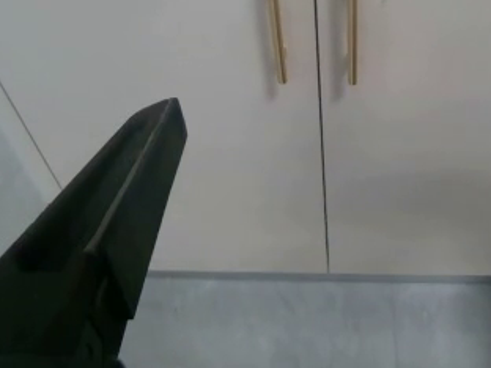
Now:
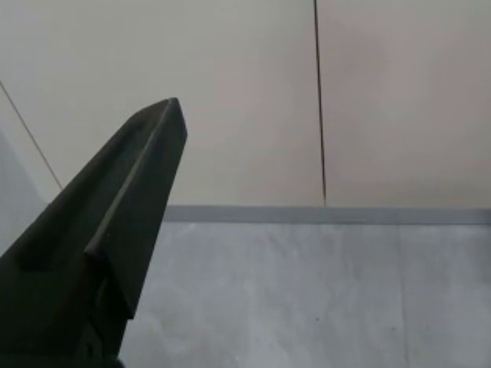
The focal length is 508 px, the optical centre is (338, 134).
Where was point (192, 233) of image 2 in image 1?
[211, 290]
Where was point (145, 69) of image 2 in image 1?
[180, 175]
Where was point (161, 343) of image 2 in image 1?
out of view
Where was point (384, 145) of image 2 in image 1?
[379, 229]
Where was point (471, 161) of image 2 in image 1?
[453, 241]
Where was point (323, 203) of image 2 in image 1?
[326, 269]
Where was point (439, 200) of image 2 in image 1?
[427, 269]
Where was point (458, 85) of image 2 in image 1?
[440, 188]
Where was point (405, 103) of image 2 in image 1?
[396, 200]
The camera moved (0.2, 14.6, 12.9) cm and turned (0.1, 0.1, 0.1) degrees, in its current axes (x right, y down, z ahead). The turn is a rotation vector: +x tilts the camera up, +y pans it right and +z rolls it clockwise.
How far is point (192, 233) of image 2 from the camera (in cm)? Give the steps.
In image 1: (211, 290)
Lens distortion: small
Without the rotation = (211, 290) rotated by (-0.1, -0.1, -0.1) degrees = (210, 291)
Disparity in y = 291 - 233 = 58 px
Pixels from centre = 291 - 134 = 157 px
Depth = (focal length · move down - pixels from centre · move ahead) / disparity = (508 · 14.6 - 157 · 12.9) / 58 = (7416.8 - 2025.3) / 58 = 5391.5 / 58 = 93.0 cm
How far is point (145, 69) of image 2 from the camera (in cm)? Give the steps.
In image 1: (180, 175)
Lens distortion: small
Without the rotation = (180, 175) rotated by (-0.1, -0.1, -0.1) degrees = (179, 176)
Disparity in y = 176 - 69 = 107 px
Pixels from centre = 176 - 134 = 42 px
Depth = (focal length · move down - pixels from centre · move ahead) / disparity = (508 · 14.6 - 42 · 12.9) / 107 = (7416.8 - 541.8) / 107 = 6875 / 107 = 64.3 cm
